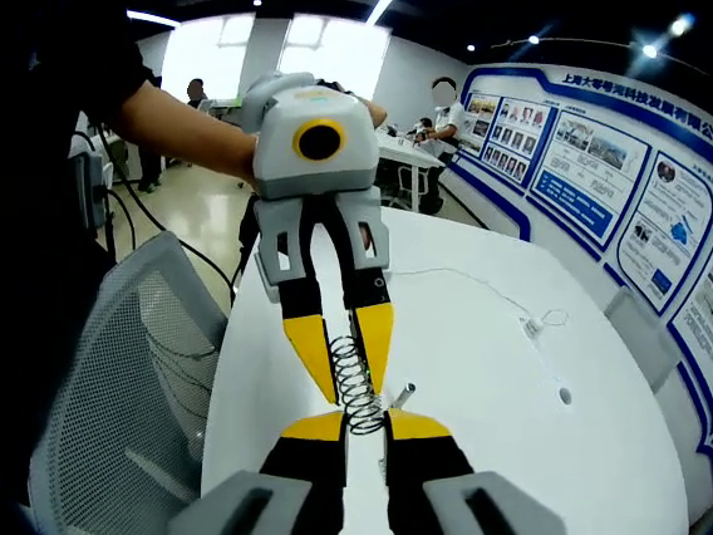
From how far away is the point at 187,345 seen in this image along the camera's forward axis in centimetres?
29.6

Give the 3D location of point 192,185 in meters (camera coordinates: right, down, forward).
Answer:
(-1.921, -0.995, 2.577)

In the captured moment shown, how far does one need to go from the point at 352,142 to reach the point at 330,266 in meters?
0.393

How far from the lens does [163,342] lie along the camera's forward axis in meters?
0.257

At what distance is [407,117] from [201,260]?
413.2 cm

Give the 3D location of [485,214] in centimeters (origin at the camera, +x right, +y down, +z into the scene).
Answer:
(172.7, -74.8, 323.7)

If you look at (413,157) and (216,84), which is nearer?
(413,157)

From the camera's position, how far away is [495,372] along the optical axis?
37.9 cm

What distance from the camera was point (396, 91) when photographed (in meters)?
3.829

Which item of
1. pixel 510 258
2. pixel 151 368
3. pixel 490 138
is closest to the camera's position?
pixel 151 368

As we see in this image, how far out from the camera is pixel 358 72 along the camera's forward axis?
359.5cm

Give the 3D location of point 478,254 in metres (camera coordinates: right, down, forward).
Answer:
(0.366, -0.044, 0.734)

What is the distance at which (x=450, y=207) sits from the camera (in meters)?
3.592

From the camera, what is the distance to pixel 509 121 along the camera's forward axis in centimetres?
267.9

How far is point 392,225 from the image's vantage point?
0.746 m

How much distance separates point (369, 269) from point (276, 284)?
0.054 meters

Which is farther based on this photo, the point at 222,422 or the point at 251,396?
the point at 251,396

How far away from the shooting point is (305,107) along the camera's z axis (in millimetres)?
120

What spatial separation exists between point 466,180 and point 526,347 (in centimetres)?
383.8

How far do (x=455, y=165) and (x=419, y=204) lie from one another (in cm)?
206.8

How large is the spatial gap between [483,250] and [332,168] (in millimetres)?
746

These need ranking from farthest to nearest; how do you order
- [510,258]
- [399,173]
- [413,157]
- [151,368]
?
[399,173], [413,157], [510,258], [151,368]

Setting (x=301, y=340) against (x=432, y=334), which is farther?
(x=432, y=334)
